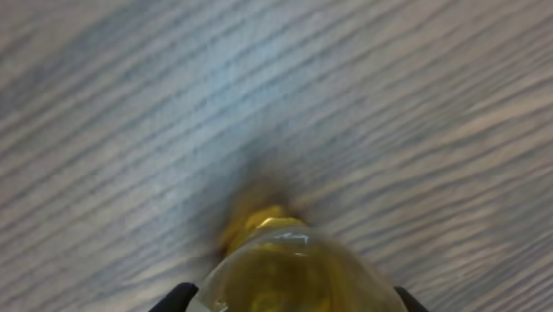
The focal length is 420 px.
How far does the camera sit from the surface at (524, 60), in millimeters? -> 195 millimeters.
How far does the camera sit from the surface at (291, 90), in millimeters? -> 192 millimeters.
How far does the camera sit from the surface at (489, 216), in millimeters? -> 195 millimeters.
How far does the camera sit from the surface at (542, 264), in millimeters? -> 196 millimeters.
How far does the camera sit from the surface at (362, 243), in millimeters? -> 193 millimeters.
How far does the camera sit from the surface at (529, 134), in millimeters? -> 195 millimeters.
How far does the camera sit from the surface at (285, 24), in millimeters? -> 192 millimeters.
